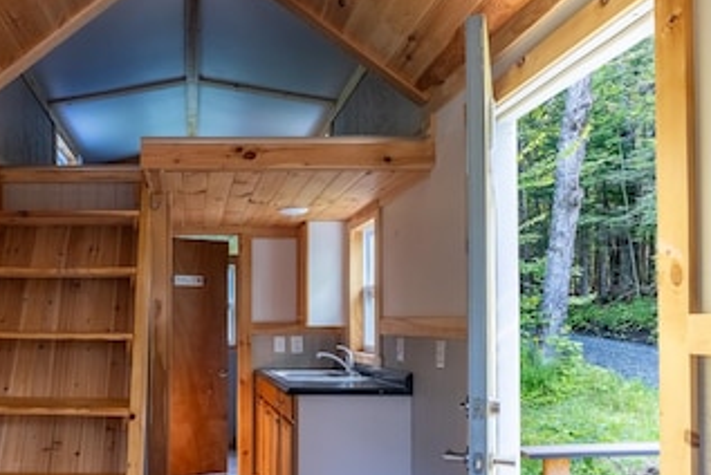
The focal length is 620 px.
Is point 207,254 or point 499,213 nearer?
point 499,213

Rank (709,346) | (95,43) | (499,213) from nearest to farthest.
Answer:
(709,346)
(499,213)
(95,43)

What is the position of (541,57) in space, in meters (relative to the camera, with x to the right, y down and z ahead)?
(0.60, -0.59, 2.38)

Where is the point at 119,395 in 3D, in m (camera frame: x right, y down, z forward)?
(-1.12, 0.75, 2.74)

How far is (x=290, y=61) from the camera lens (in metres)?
4.64

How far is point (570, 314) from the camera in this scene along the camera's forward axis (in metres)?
5.97

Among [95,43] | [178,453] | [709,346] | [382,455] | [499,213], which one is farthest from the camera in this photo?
[178,453]

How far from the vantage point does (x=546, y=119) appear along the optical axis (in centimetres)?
624

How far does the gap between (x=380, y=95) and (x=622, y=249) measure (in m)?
3.13

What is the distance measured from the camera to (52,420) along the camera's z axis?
103 inches

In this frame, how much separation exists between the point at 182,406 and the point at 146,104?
271cm

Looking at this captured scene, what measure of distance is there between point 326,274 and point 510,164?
256cm

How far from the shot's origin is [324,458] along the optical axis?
329 cm

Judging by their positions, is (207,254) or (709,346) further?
(207,254)

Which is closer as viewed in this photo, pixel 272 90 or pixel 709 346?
pixel 709 346

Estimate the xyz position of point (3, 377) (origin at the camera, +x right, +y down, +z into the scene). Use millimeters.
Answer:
(-1684, 659, 2678)

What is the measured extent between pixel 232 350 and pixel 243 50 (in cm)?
309

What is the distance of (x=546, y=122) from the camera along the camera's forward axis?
622cm

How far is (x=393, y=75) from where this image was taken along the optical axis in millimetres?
3383

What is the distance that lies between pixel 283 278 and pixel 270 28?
1.97 meters

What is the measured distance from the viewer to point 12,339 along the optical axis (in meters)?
2.66

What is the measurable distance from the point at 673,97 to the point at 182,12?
10.5 ft

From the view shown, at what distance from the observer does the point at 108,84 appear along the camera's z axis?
489 cm
